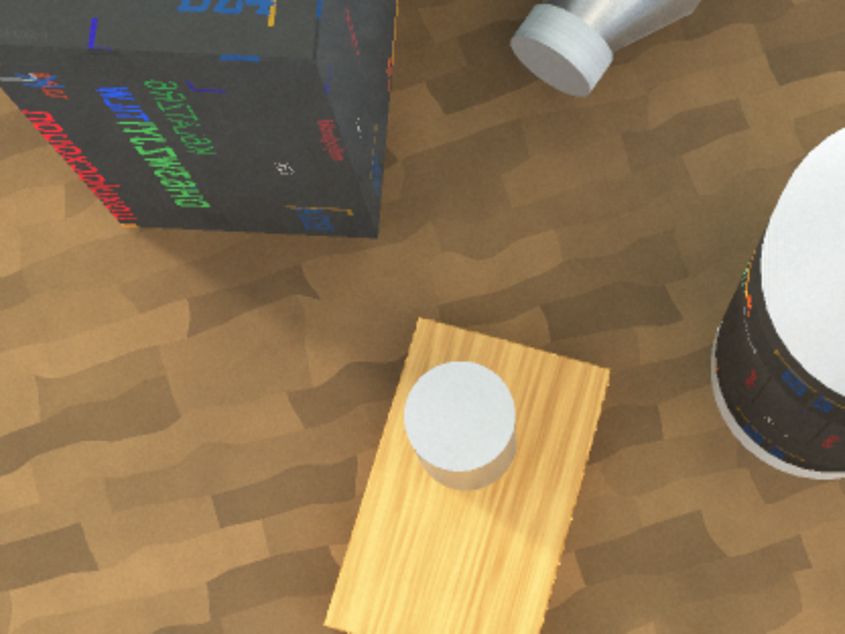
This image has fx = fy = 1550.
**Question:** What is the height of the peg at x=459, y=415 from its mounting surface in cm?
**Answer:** 4.1

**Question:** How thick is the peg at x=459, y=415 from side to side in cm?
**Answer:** 3.1

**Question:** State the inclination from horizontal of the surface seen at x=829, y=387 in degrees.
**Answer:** 90

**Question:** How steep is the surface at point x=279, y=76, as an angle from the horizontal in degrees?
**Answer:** 90

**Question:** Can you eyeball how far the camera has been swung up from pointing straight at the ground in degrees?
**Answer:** 14

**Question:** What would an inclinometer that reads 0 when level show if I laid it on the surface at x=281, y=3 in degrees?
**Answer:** 0

